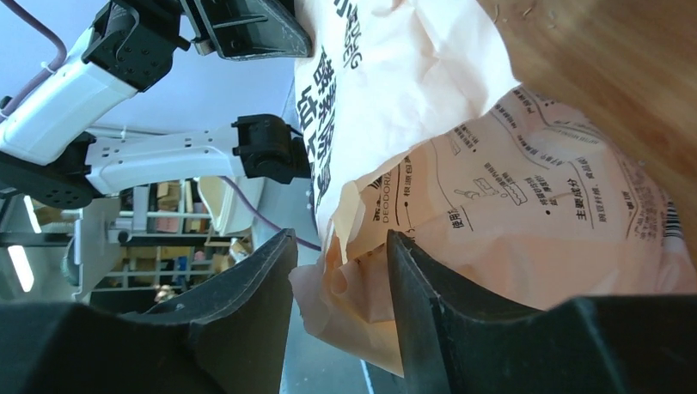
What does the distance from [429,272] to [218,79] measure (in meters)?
0.781

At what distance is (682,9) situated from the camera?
195 mm

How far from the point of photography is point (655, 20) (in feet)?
0.673

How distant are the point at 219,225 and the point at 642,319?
1032mm

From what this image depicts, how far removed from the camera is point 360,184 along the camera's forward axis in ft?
0.445

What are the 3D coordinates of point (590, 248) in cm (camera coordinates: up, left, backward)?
(-2.1, -9.9, -15.0)

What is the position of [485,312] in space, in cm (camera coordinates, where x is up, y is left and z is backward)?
(-2.1, -2.5, -6.8)

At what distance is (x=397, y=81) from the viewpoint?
0.130 m

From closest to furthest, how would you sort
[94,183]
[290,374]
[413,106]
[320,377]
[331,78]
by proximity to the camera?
[413,106] → [331,78] → [94,183] → [320,377] → [290,374]

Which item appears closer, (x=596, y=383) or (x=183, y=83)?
(x=596, y=383)

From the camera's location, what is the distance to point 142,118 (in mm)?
794

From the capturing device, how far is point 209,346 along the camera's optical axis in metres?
0.058

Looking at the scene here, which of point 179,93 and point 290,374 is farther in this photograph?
point 179,93

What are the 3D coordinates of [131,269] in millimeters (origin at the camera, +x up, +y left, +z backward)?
(-809, 2411, -4052)

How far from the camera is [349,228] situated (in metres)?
0.134

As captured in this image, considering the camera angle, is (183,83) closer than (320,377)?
No

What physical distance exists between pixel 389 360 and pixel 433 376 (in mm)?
59

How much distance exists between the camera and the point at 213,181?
1.034 metres

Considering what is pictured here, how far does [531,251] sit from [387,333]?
0.214 feet

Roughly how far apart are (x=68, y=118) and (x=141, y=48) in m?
0.139

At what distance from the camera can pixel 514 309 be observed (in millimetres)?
72

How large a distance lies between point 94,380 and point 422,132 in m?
0.106

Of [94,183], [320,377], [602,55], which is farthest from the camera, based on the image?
[320,377]
